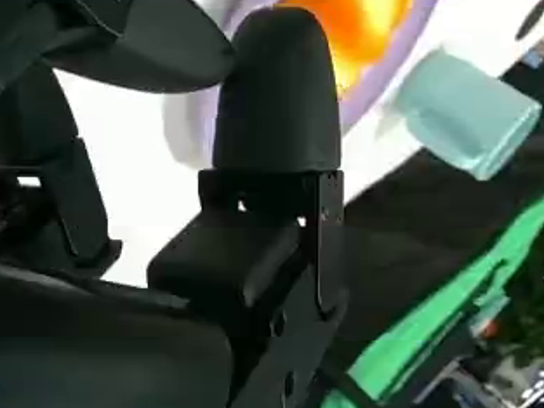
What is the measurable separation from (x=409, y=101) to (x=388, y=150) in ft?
0.34

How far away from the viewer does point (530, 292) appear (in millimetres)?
4381

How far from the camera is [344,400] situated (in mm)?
929

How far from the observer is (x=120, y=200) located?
13.76 inches

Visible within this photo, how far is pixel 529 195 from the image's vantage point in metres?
1.07

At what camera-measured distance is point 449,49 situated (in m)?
0.60

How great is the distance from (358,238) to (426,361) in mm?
435

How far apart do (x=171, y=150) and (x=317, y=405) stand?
2.009 ft

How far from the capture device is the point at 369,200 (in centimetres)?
104.8

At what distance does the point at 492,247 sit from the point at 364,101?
65.1 centimetres

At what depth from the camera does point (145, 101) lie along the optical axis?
309mm

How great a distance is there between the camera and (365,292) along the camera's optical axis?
3.162ft

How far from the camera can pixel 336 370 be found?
0.90 m

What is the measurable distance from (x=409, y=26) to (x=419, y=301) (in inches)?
23.33

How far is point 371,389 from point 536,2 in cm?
58.3

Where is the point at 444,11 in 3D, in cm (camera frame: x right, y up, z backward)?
(13.4, 15.1, -53.0)

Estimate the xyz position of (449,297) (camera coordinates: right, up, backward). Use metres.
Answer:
(0.263, -0.139, -1.032)

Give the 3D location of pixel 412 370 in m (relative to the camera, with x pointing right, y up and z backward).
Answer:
(0.253, -0.301, -1.254)
